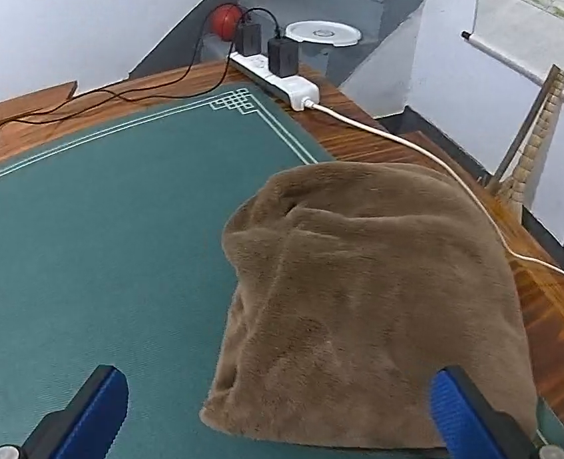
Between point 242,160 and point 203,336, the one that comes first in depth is point 203,336.
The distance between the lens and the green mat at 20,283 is 16.7 inches.
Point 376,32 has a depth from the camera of 54.7 inches.
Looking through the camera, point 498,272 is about 12.2 inches away.
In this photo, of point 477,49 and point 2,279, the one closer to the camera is point 2,279.
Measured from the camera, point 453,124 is 57.4 inches away.
